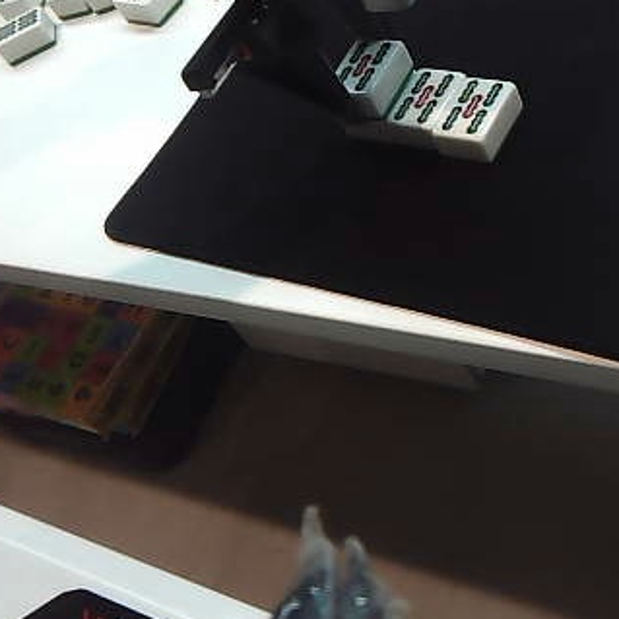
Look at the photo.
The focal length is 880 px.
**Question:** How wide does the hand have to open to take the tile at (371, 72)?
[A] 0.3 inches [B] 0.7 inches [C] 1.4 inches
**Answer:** [C]

